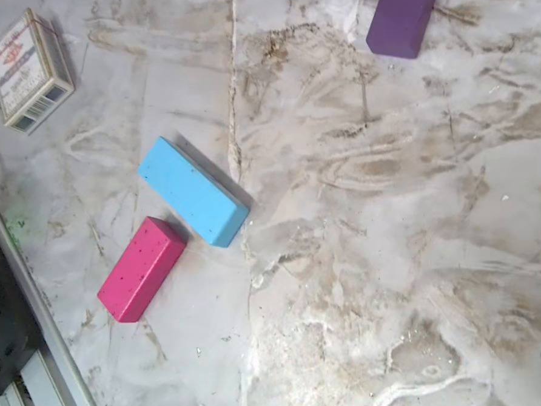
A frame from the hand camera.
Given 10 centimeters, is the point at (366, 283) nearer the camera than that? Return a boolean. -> False
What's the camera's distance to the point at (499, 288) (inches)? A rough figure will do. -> ~7 inches.
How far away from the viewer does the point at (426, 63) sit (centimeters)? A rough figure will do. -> ~23 centimeters.
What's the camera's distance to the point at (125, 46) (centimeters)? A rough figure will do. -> ~38 centimeters.
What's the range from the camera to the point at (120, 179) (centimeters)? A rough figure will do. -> ~34 centimeters.
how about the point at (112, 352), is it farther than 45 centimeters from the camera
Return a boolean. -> False
